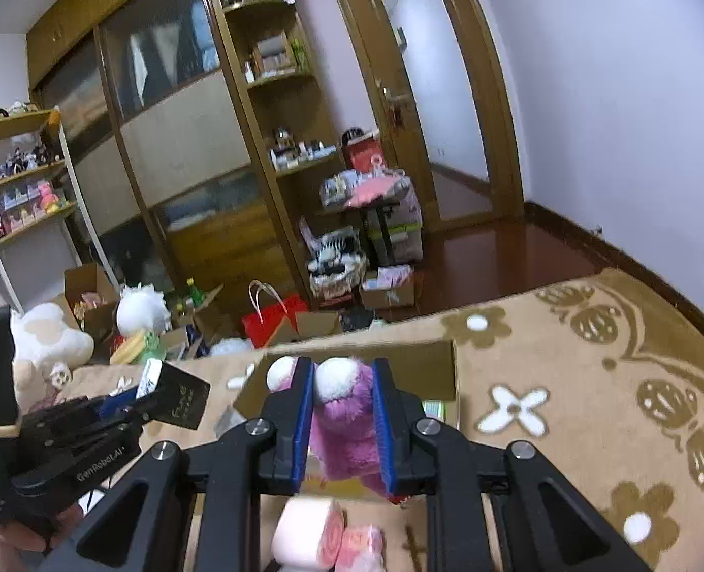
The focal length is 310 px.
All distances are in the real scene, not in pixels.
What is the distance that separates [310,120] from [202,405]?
59.43 inches

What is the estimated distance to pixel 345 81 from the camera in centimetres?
158.5

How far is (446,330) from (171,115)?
146.5 cm

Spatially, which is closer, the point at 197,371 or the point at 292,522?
the point at 292,522

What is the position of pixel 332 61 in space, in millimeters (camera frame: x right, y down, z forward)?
(-103, -1345, 1525)

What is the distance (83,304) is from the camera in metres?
1.048

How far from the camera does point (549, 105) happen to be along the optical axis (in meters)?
1.291

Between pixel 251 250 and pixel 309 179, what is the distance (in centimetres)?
46.3

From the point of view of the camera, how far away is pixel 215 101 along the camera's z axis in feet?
3.675

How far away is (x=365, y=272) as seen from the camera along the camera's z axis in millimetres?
1504

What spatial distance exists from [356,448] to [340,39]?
205.6cm

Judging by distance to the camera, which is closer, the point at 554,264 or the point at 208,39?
the point at 208,39

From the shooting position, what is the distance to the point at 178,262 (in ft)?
5.073

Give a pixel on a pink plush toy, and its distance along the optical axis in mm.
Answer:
[344,422], 109 mm

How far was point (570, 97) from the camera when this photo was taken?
1.086 meters

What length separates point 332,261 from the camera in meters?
1.425

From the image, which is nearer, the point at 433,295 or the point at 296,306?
the point at 296,306

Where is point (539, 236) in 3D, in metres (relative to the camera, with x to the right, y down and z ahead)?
(1.172, -0.308, 1.690)
